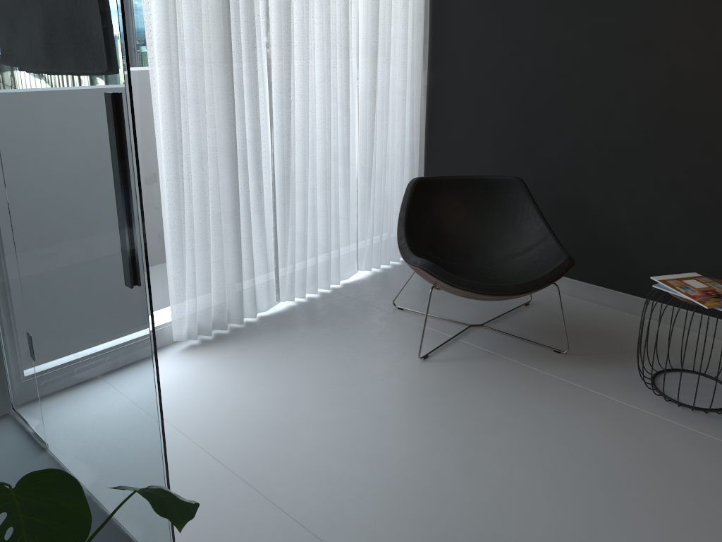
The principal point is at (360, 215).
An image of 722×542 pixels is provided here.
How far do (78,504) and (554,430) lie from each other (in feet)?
5.82

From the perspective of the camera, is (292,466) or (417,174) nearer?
(292,466)

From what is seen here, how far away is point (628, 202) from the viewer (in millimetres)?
3142

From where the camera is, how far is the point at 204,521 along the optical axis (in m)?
1.85

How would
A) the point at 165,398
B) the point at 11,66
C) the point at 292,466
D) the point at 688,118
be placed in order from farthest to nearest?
the point at 688,118
the point at 165,398
the point at 292,466
the point at 11,66

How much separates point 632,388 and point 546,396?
1.23ft

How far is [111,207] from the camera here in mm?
1303

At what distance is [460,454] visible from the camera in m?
2.15

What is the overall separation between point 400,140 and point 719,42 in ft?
5.55

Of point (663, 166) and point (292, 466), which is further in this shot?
point (663, 166)

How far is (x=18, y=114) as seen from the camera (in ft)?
3.73

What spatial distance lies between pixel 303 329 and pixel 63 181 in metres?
1.97

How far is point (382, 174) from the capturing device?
366 cm

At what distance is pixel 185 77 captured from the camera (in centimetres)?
261

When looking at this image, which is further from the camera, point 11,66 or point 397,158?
point 397,158

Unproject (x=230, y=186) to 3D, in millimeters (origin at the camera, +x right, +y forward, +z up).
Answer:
(-608, 2895, 133)

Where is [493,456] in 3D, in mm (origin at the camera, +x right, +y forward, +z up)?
(455, 2143, -828)

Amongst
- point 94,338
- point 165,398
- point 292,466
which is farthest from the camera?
point 165,398

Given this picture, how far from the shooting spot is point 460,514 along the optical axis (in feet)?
6.17

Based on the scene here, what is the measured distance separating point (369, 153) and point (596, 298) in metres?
1.47

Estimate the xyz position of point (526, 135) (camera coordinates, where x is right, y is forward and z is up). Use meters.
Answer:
(0.92, 3.45, 0.44)

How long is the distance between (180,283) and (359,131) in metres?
1.33

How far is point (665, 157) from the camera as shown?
2.98 m
